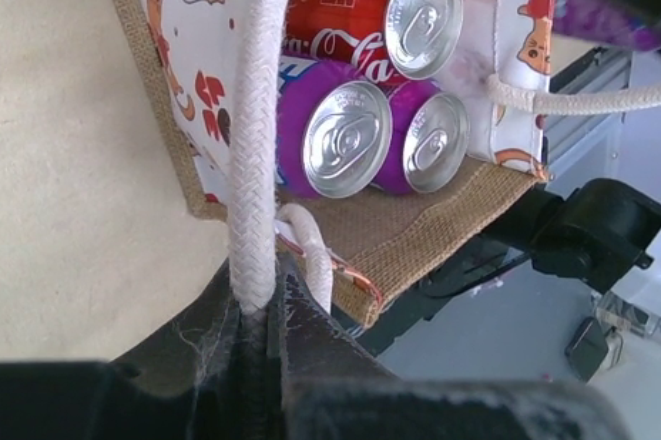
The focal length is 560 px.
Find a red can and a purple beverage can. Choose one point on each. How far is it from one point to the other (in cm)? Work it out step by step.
Red can: pixel (382, 12), depth: about 23.9 cm
Purple beverage can: pixel (332, 111), depth: about 23.7 cm
Gap in the image plane: about 4.9 cm
Depth gap = 23.9 - 23.7 = 0.2 cm
Straight-line distance = sqrt(gap in the image plane^2 + depth gap^2) = sqrt(4.9^2 + 0.2^2) = 4.9 cm
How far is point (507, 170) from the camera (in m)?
0.297
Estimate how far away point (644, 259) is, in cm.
42.6
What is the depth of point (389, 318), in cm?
50.5
